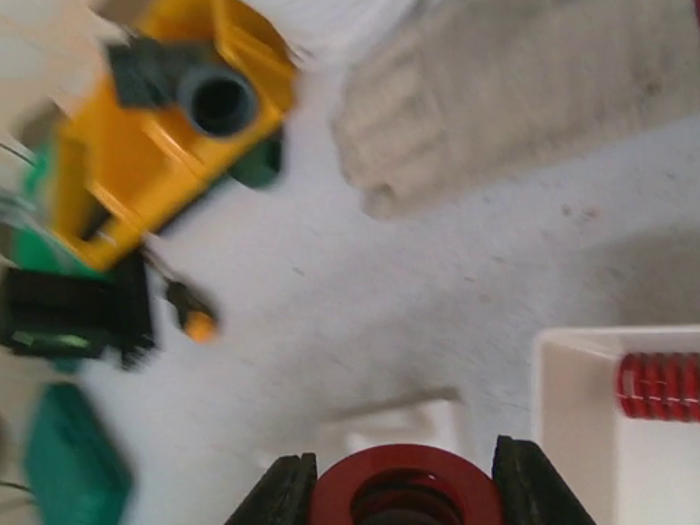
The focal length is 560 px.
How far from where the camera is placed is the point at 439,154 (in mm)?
353

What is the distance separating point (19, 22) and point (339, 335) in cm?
44.8

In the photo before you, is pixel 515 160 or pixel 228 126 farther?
pixel 228 126

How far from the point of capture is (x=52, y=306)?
62.8cm

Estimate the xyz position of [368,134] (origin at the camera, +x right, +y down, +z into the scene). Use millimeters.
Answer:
(14, -89, 397)

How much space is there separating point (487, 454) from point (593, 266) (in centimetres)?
12.1

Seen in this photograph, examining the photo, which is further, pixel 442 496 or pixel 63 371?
pixel 63 371

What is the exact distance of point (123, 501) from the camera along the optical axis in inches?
22.81

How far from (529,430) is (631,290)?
0.092 metres

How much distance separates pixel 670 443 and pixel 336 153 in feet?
1.025

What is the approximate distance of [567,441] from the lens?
23.5cm

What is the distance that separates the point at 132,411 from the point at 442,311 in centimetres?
41.8

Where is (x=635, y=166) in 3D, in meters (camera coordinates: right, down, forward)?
(0.148, -0.050, 0.282)

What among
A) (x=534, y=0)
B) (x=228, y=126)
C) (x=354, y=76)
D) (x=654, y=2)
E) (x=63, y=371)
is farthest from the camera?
(x=63, y=371)

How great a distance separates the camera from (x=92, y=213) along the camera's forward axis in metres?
0.649

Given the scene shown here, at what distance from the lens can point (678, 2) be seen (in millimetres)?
266

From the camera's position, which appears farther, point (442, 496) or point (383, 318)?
point (383, 318)

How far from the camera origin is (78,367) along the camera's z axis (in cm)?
74.0

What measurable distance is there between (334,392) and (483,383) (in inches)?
5.00

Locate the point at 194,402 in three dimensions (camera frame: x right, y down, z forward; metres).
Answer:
(-0.145, 0.132, 0.536)

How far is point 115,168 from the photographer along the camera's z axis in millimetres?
606

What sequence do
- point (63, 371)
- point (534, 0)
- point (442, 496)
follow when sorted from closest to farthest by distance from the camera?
point (442, 496), point (534, 0), point (63, 371)

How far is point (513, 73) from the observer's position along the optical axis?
1.064 feet
